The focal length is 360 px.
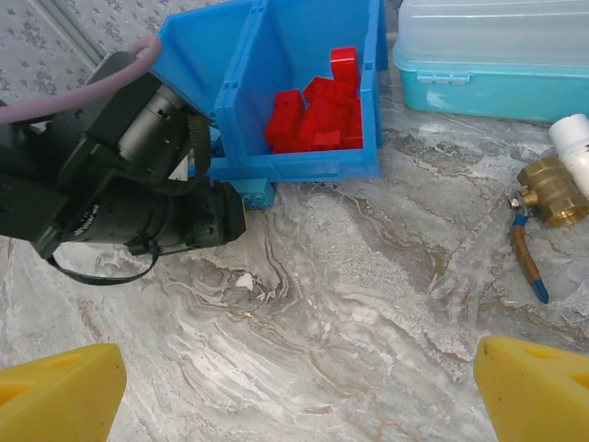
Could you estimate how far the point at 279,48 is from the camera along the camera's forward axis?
484 millimetres

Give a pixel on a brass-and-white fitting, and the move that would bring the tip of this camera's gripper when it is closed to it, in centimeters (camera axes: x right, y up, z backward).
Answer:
(552,193), offset (22.1, 5.9, -21.4)

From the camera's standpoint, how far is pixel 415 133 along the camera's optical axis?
1.386ft

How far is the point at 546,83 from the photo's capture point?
0.333 meters

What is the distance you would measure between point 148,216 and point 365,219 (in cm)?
21.9

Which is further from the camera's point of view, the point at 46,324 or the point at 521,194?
the point at 46,324

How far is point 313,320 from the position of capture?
34.8 centimetres

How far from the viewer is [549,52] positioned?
0.314 meters

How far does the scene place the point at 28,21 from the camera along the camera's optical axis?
674 mm

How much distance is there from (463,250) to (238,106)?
268mm

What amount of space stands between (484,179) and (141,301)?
15.87 inches

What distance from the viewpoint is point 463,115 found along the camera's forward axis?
414mm

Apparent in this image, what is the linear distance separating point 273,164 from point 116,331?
26.3 centimetres

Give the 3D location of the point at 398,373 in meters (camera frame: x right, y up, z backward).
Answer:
(0.087, -0.129, -0.304)

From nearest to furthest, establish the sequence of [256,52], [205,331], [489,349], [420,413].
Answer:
1. [489,349]
2. [420,413]
3. [205,331]
4. [256,52]

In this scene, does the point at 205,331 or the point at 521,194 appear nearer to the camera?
the point at 521,194

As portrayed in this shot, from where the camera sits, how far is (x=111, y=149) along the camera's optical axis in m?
0.214

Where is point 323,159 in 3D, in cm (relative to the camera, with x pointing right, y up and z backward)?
(2.8, 6.3, -37.0)
